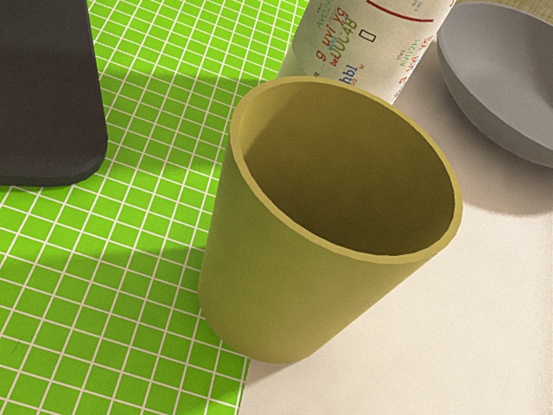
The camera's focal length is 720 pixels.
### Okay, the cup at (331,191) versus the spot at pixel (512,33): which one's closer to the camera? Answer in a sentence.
Checking the cup at (331,191) against the spot at pixel (512,33), the one with less depth is the cup at (331,191).

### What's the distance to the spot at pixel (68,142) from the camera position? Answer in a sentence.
Seen from the camera, the spot at pixel (68,142) lies at a depth of 30.3 centimeters.

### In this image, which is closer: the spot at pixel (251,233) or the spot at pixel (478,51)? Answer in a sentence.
Of the spot at pixel (251,233) and the spot at pixel (478,51), the camera is closer to the spot at pixel (251,233).

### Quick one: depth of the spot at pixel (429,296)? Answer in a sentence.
From the viewpoint of this photo, the spot at pixel (429,296) is 33.2 centimeters away.

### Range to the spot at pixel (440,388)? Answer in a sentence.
The spot at pixel (440,388) sits 29.9 centimeters from the camera.

